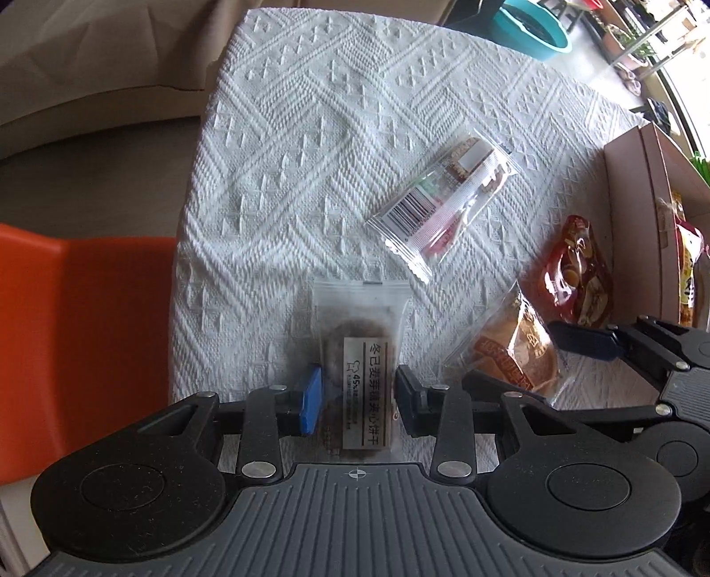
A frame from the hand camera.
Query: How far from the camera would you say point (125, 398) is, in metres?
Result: ~0.331m.
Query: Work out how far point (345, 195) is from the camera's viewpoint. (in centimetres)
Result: ~18.2cm.
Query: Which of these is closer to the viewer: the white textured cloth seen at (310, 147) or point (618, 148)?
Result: The white textured cloth seen at (310, 147).
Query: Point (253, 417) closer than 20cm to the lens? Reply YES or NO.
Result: YES.
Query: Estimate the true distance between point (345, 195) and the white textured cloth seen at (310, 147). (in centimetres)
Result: ~3.8cm.
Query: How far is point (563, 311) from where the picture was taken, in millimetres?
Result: ~186mm.
